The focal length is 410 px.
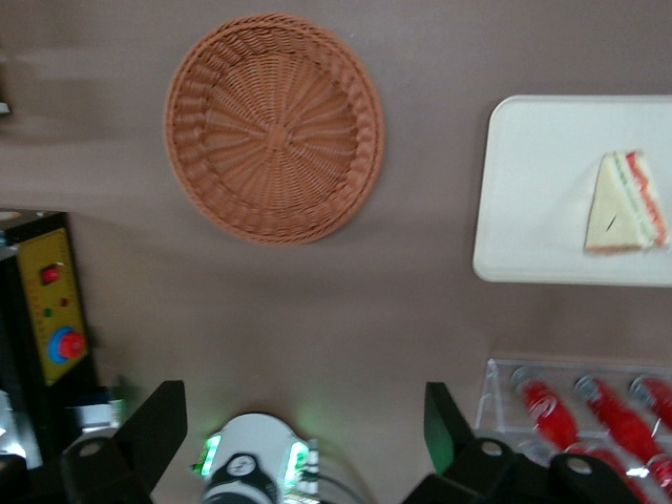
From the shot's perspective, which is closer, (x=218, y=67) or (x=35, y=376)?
(x=218, y=67)

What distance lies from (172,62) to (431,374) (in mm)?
626

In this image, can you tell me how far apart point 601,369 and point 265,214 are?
60.2 cm

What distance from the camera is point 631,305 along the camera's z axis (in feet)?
2.076

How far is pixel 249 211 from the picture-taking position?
600 mm

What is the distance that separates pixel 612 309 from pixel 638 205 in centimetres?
19.4

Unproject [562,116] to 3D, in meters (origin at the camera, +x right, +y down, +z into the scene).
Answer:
(0.302, -0.192, 0.548)

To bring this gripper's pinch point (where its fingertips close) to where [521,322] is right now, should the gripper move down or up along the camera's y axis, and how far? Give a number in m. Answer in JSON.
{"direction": "down", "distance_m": 0.053}

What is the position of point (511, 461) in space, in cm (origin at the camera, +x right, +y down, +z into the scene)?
(4.3, 5.0, 10.0)

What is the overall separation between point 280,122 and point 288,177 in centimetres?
7.7

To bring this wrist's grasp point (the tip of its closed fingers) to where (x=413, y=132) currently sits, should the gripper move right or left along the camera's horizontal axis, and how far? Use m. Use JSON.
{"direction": "right", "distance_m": 0.116}

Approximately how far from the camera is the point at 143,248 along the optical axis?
657 millimetres

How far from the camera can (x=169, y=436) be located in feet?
0.441

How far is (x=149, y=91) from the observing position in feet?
1.891

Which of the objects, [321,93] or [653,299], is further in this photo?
[653,299]

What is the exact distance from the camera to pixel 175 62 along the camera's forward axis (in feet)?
1.842

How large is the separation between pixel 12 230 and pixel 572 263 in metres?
0.795

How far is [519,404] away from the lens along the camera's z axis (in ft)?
2.157

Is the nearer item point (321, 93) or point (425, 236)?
point (321, 93)

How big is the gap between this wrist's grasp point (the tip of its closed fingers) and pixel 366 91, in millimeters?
426

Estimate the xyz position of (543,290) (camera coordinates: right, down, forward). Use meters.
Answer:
(0.320, 0.051, 0.635)

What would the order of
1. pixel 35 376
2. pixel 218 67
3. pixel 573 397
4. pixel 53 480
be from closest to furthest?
pixel 53 480, pixel 218 67, pixel 35 376, pixel 573 397

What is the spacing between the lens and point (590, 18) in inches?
20.17

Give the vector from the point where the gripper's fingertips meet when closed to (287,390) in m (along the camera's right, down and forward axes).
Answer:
(-0.080, 0.185, 0.565)

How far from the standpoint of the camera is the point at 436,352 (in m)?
0.683

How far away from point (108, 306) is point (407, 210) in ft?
1.736

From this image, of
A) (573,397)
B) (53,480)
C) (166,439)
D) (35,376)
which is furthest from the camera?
(573,397)
